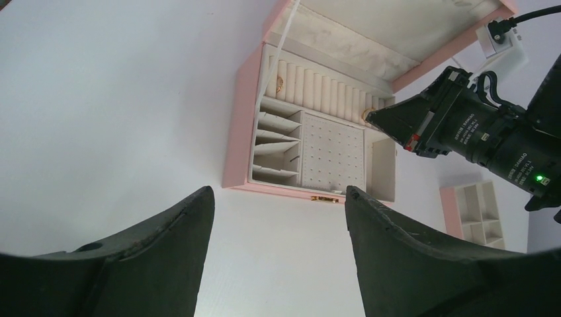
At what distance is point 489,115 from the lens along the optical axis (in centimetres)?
27.4

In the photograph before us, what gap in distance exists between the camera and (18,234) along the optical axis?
0.27 meters

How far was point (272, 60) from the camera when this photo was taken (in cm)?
34.5

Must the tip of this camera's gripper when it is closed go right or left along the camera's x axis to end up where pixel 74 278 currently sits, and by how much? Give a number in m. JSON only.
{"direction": "left", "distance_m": 0.035}

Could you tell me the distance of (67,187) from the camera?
0.29 meters

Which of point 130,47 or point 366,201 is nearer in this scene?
point 366,201

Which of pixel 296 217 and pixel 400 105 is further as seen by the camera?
pixel 296 217

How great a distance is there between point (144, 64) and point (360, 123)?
11.58 inches

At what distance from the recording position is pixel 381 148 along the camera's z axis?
0.43 metres

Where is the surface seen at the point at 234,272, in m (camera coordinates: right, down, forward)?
(-0.060, 0.143, 0.360)

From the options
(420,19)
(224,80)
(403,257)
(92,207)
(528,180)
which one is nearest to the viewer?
(403,257)

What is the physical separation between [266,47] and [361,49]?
12.5 centimetres

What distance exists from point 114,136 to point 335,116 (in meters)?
0.27

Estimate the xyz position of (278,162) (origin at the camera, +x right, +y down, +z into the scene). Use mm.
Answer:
(-4, 3, 358)

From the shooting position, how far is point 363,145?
1.299 feet

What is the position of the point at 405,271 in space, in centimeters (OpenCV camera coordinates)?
(3.4, 3.0, 7.7)

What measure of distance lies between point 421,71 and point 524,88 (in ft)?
1.75

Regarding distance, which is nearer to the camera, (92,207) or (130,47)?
(92,207)

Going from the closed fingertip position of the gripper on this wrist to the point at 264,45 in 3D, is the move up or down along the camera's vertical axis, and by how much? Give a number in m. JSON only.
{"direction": "up", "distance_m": 0.151}

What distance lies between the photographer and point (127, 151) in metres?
0.32

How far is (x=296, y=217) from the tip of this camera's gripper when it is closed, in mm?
275

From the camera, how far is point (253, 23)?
1.398 feet

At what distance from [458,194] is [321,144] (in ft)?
1.40

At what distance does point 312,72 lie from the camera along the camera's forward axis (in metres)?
0.38

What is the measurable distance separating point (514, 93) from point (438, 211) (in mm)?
430

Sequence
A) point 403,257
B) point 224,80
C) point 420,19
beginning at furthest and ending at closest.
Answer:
point 224,80, point 420,19, point 403,257

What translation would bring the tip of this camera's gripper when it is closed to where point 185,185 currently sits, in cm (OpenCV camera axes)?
(-11.6, 1.3, 19.6)
